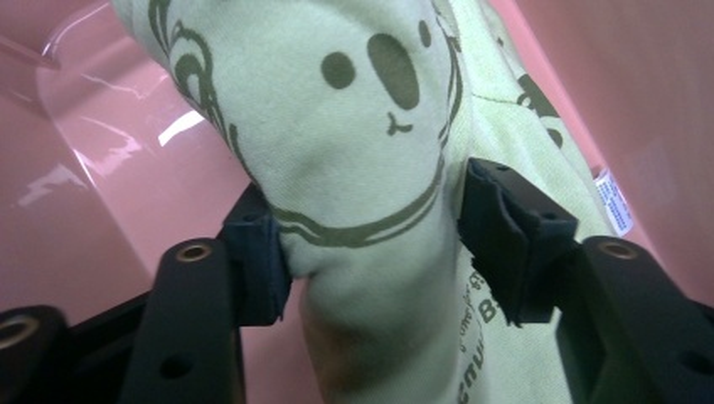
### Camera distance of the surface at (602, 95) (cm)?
13.8

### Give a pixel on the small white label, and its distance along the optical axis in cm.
(617, 202), 14.5 cm

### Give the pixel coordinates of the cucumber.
not visible

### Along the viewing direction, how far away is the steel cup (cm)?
can't see any steel cup

